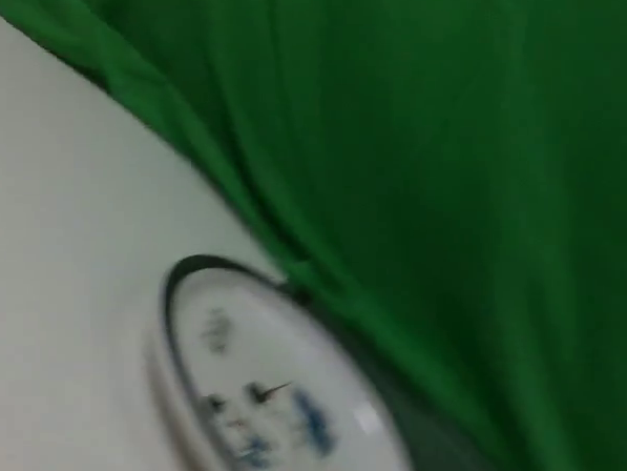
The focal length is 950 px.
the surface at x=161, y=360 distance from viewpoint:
0.437 m
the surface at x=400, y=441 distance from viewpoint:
0.553 m
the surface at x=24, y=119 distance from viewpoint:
0.544 m
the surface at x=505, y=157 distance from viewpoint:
0.631 m
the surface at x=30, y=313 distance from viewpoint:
0.416 m
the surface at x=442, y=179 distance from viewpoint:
0.640 m
